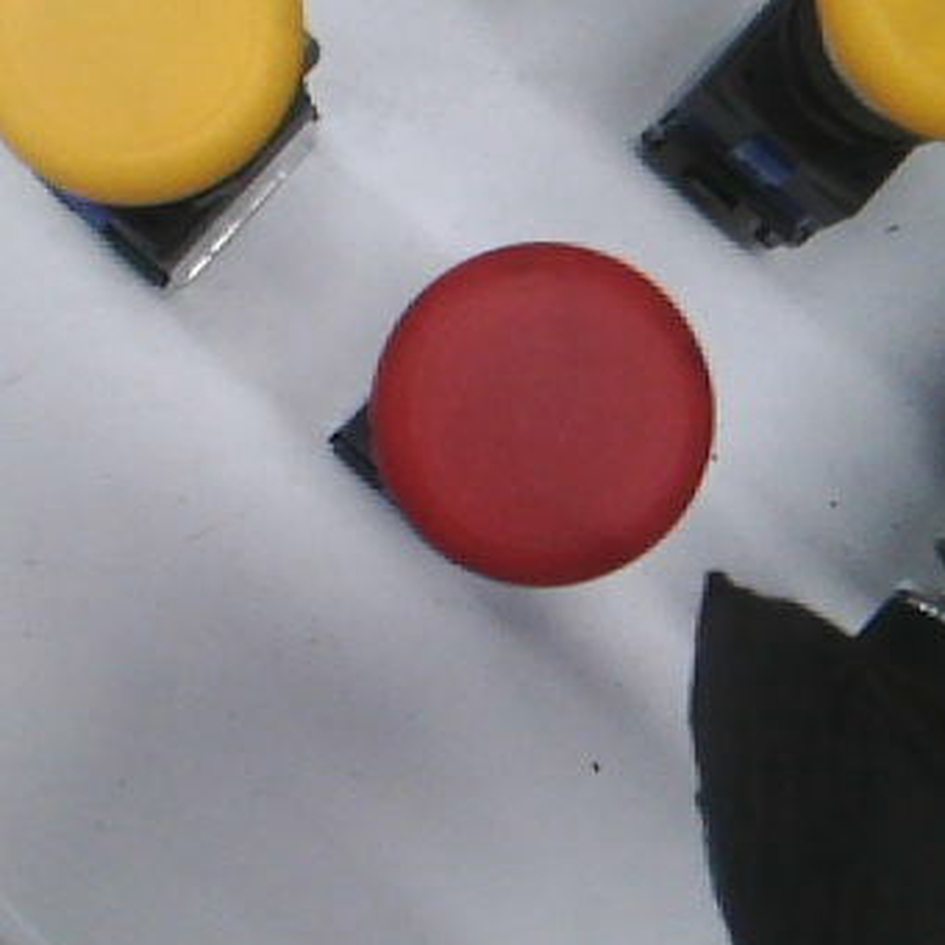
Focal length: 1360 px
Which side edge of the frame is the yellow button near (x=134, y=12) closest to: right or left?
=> Left.
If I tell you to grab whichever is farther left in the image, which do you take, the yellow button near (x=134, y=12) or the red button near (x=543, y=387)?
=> The yellow button.
